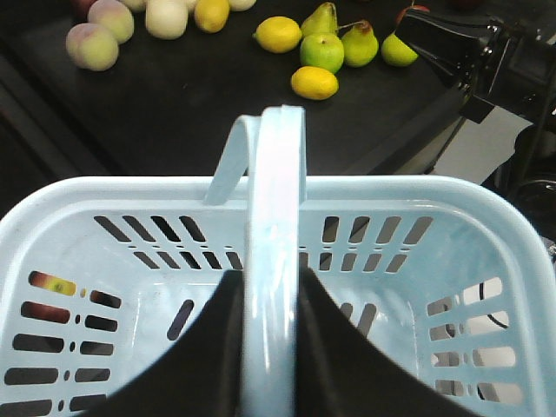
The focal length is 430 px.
1. Quick one: depth of the apple at pixel (321, 49), in inches? Digits only.
29.5
2. Do you know how wide the apple at pixel (321, 49) is, in inches? Digits only.
3.0
3. Depth estimate for the basket, please. Report lengths in inches. Digits only.
11.7
